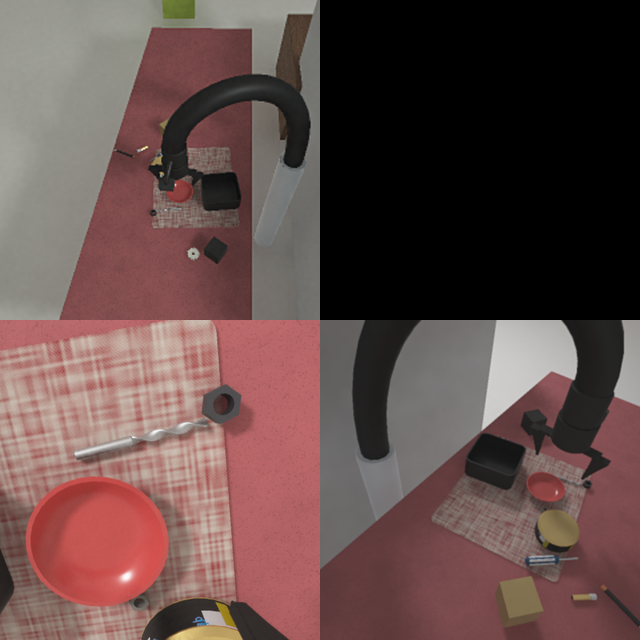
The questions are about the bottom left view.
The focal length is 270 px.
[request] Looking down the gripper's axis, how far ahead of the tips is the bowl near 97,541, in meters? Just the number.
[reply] 0.078
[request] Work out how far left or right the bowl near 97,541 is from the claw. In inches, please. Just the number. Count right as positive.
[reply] -0.4
